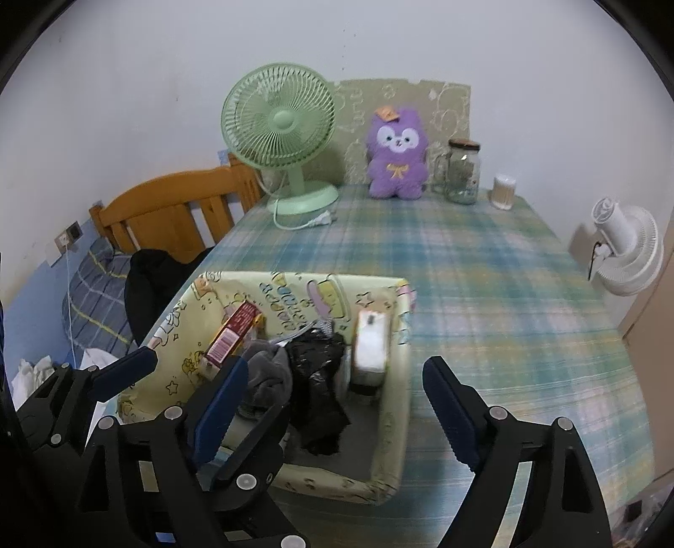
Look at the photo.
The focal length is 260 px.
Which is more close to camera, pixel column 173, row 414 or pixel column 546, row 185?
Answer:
Pixel column 173, row 414
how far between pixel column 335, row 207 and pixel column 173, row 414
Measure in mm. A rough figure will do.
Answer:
531 mm
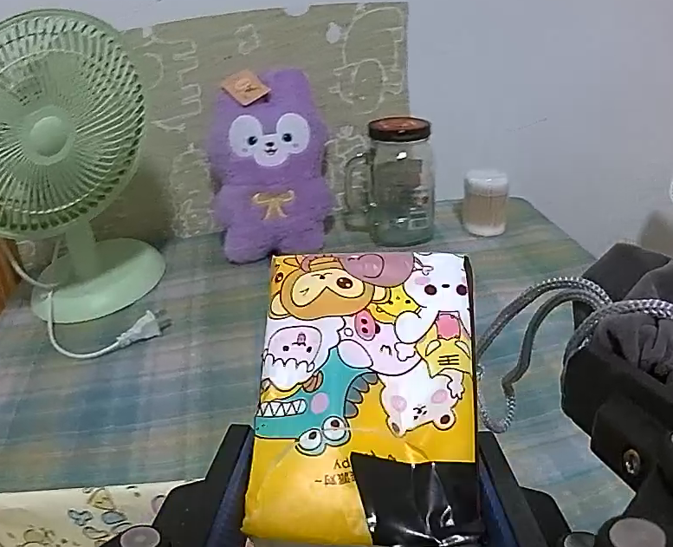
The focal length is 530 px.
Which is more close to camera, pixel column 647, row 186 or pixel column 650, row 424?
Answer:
Pixel column 650, row 424
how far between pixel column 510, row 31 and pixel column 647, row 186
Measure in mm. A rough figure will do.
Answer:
375 mm
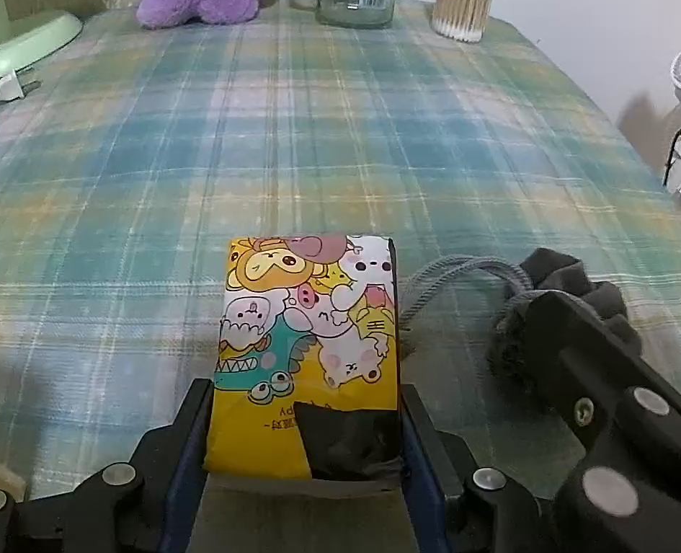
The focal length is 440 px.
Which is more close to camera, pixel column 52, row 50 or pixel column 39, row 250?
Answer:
Pixel column 39, row 250
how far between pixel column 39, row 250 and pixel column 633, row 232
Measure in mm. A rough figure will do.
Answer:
311 mm
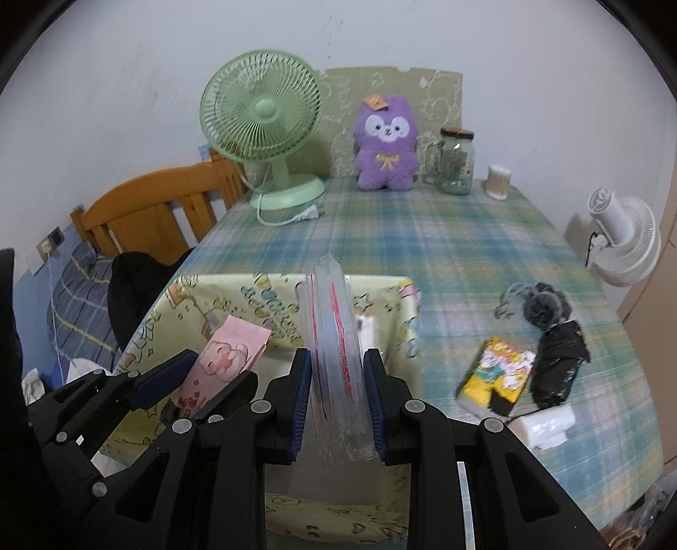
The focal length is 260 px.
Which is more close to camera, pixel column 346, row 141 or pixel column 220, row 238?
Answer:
Pixel column 220, row 238
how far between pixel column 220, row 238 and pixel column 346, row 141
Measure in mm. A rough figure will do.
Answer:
369 mm
